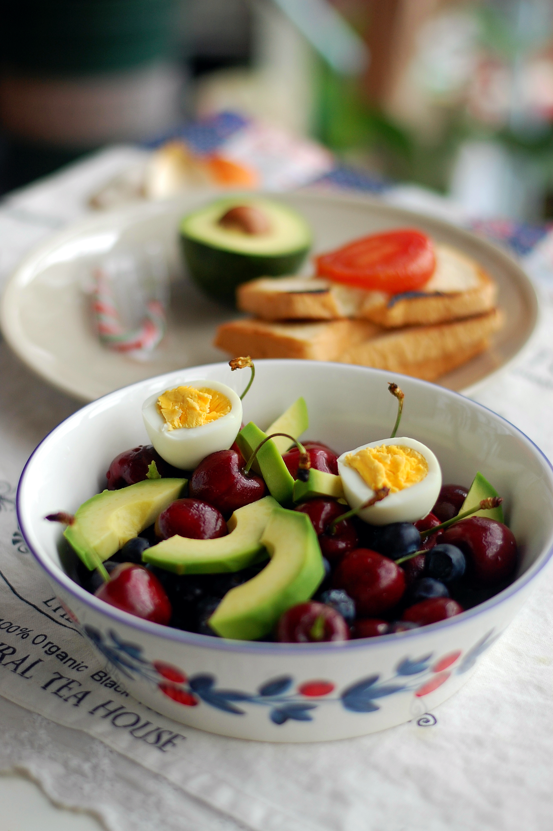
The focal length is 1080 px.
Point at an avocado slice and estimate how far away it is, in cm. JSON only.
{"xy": [219, 547], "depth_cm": 41.7}
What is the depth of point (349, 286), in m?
0.622
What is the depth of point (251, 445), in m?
0.461
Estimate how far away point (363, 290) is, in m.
0.617
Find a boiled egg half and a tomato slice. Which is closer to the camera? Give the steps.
Boiled egg half: pixel (393, 475), depth ~ 43.9 cm
Tomato slice: pixel (381, 262), depth ~ 62.1 cm
Depths: 43.9 < 62.1
Closer: boiled egg half
